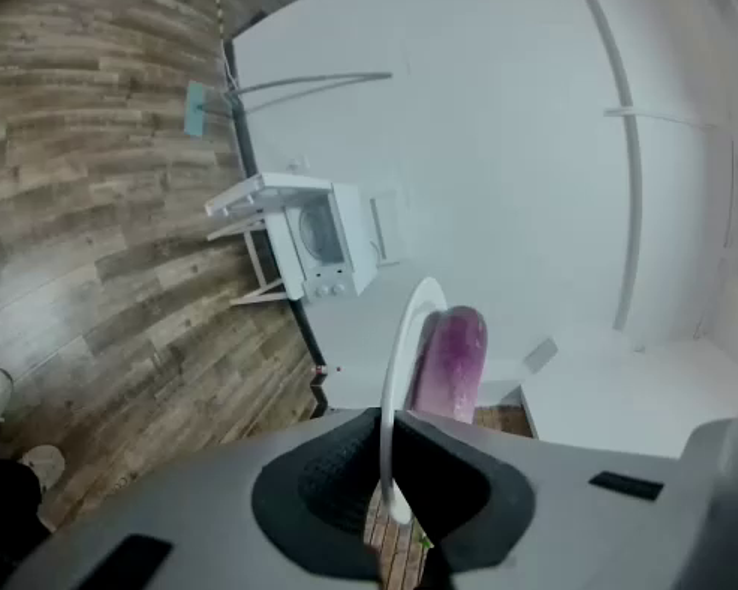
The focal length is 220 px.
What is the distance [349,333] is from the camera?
1.443 metres

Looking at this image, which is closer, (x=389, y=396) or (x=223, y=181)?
(x=389, y=396)

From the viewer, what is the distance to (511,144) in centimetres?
80.6

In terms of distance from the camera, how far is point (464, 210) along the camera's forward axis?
38.89 inches

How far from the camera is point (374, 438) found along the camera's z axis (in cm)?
9.2

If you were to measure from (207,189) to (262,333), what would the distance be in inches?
32.58

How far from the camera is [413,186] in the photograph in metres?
1.010

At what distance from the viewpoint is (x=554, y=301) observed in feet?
3.339

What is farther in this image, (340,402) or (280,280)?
(340,402)

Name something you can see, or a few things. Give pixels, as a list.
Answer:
- plate [392, 385]
- eggplant [449, 361]

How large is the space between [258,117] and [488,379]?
2.031 metres

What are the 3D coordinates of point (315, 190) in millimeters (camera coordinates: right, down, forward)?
(-184, -352, 721)

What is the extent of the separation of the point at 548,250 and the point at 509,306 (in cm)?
35.9

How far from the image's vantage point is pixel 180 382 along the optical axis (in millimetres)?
755

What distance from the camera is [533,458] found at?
0.049 m

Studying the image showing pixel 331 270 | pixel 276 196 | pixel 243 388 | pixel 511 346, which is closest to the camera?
pixel 276 196

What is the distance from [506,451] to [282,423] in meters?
1.518

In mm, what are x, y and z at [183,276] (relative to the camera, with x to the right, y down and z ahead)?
(-809, -85, 839)
